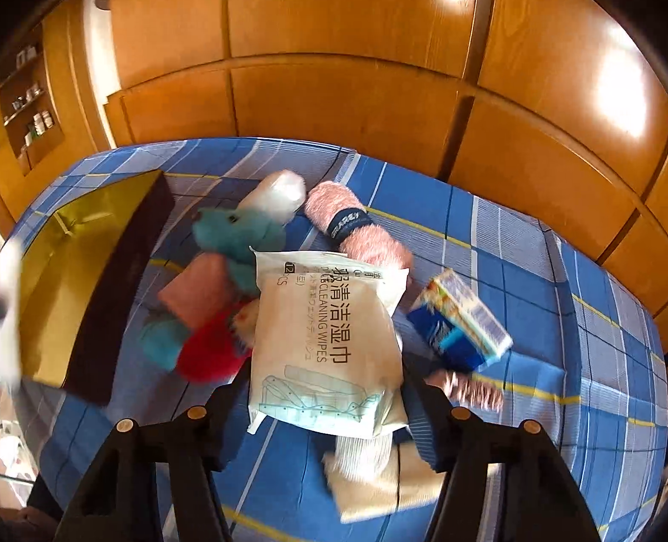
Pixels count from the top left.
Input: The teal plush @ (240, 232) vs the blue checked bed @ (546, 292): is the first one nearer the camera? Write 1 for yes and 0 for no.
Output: 1
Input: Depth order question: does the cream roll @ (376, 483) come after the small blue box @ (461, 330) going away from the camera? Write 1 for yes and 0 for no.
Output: 0
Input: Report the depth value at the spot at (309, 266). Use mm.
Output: 132
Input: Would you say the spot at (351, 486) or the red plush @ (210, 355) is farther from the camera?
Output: red plush @ (210, 355)
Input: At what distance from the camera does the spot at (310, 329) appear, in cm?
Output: 11.0
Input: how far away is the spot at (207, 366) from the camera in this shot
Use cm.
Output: 14.1
